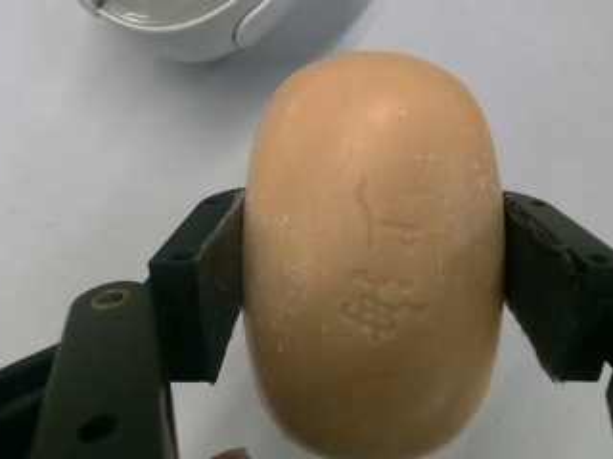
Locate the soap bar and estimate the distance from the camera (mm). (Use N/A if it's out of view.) (x=374, y=259), 75 millimeters
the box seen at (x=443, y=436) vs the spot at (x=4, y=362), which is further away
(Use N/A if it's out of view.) N/A
